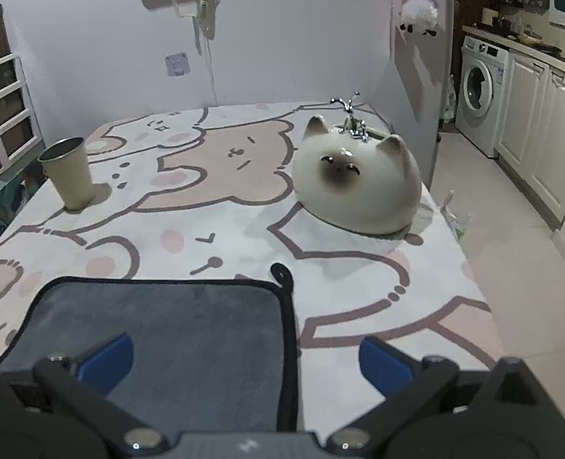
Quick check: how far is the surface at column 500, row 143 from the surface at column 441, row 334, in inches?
approx. 94.6 inches
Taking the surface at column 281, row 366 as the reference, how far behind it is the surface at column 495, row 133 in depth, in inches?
approx. 72.1 inches
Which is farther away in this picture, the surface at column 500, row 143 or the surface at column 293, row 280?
the surface at column 500, row 143
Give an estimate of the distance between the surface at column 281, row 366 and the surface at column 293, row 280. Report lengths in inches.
approx. 4.4 inches
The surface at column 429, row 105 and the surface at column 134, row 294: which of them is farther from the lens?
the surface at column 429, row 105
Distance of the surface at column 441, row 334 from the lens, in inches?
approx. 12.1 inches
